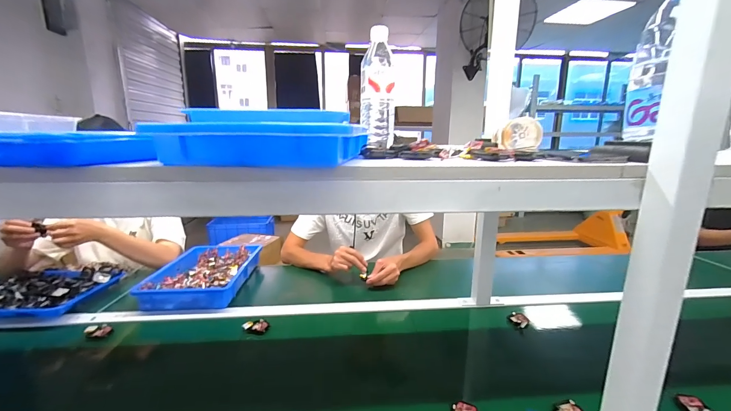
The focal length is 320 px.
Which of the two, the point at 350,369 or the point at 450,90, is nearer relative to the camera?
the point at 350,369

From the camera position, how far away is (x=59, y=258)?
42.76 inches

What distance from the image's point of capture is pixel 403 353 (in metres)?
1.055

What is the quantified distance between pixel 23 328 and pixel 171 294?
31.0 cm

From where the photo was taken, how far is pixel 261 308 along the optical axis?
33.61 inches

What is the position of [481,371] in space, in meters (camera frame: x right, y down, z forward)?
(0.313, 0.445, 0.852)

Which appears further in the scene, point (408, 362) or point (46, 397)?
point (46, 397)

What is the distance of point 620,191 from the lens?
39.7 cm

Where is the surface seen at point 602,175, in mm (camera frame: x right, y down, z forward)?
(294, -37, 393)

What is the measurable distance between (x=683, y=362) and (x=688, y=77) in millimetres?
1323

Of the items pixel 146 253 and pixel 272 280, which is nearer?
pixel 146 253

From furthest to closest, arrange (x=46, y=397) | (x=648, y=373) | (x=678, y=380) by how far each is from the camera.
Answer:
(x=46, y=397) → (x=678, y=380) → (x=648, y=373)

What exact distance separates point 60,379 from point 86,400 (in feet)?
0.643

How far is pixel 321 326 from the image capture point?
80.6 centimetres

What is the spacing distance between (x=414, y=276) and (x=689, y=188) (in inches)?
29.75

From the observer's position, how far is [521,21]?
6.970ft

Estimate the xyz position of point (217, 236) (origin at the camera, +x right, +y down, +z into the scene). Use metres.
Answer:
(-1.258, 0.264, 2.700)

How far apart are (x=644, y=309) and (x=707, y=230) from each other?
1.339 m

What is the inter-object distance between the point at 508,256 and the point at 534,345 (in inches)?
80.08

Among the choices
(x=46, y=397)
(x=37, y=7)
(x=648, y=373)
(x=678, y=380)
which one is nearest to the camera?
(x=648, y=373)

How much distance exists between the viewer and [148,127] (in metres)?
0.308

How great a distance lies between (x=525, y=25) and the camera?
2120 mm

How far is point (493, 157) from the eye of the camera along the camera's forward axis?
41.0 cm
